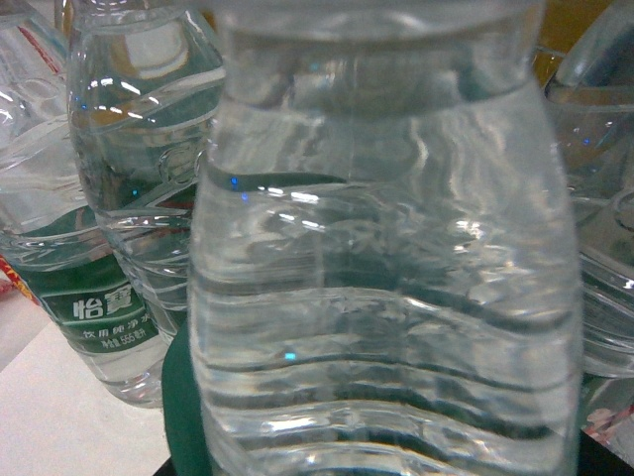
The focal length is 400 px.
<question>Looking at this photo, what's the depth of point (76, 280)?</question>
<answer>15.7 cm</answer>
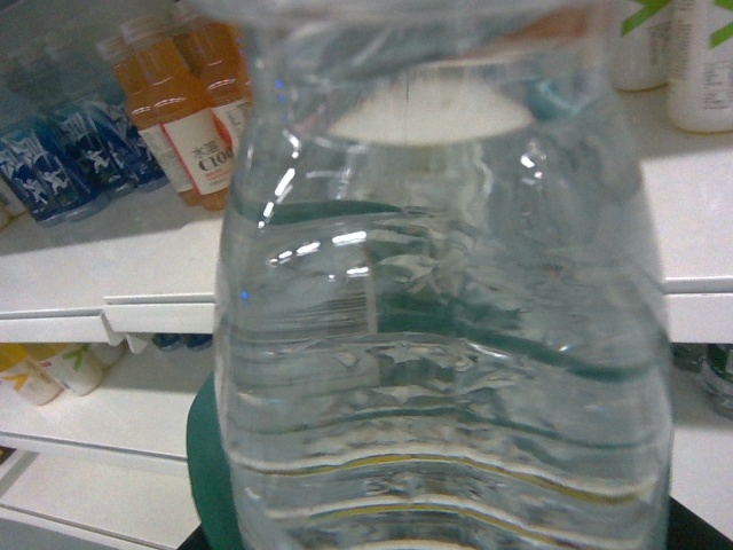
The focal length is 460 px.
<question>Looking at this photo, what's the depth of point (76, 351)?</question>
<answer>82.4 cm</answer>
